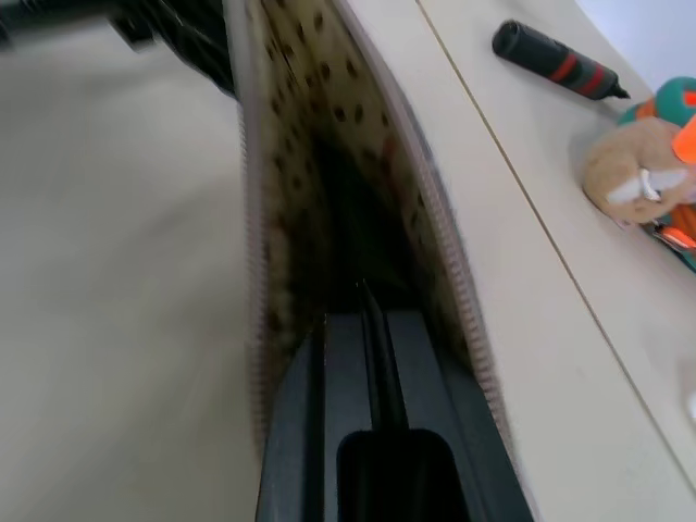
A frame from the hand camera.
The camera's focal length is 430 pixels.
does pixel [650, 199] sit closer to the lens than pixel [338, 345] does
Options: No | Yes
No

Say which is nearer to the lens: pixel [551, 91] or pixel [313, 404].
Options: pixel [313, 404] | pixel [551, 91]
pixel [313, 404]

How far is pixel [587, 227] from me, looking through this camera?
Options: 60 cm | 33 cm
33 cm

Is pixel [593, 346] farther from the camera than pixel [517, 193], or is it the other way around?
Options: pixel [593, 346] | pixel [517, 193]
pixel [517, 193]

